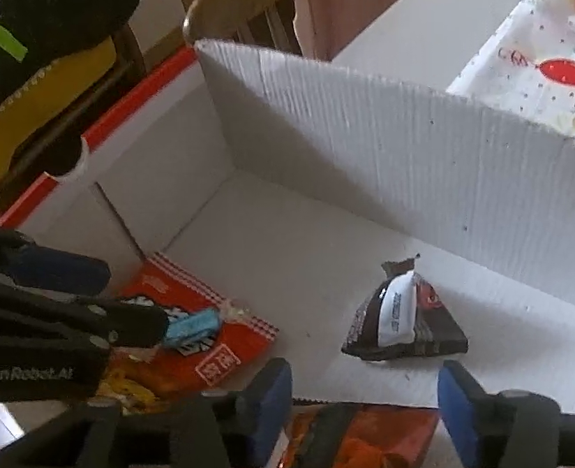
Question: Say which is more distant from the camera: the point at (x=75, y=418) or the point at (x=268, y=2).
[a] the point at (x=268, y=2)
[b] the point at (x=75, y=418)
Answer: a

Question: Along the viewing direction, how far away is the point at (x=130, y=18)?
[a] 513.7 centimeters
[b] 256.6 centimeters
[c] 363.1 centimeters
[d] 181.4 centimeters
Answer: d

Question: Is the point at (x=135, y=24) at a shallower depth than the point at (x=309, y=4)?
[a] No
[b] Yes
Answer: a

Question: what is distance between the point at (x=325, y=42) and the point at (x=294, y=345)
[a] 76.3 centimeters
[b] 54.0 centimeters
Answer: b

Question: Where along the depth axis is the point at (x=294, y=345), counting from the camera?
[a] 27.6 centimeters
[b] 44.3 centimeters
Answer: a

Question: The point at (x=325, y=42) closer than 30 centimeters to the lens?
[a] No
[b] Yes
Answer: a

